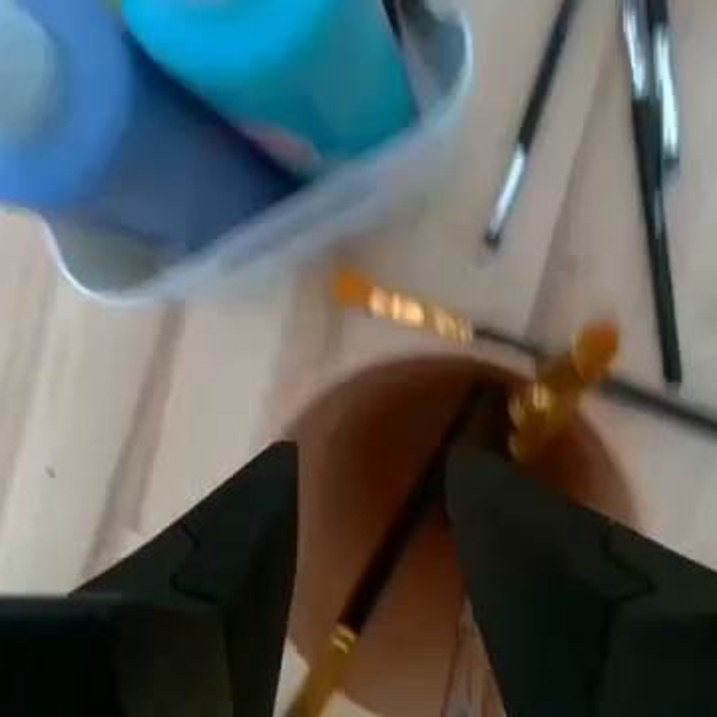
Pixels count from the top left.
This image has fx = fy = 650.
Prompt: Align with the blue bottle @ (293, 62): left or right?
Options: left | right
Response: left

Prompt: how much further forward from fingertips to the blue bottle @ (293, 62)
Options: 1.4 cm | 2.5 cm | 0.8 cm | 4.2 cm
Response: 4.2 cm

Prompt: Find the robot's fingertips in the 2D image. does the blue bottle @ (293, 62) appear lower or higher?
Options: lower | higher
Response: higher

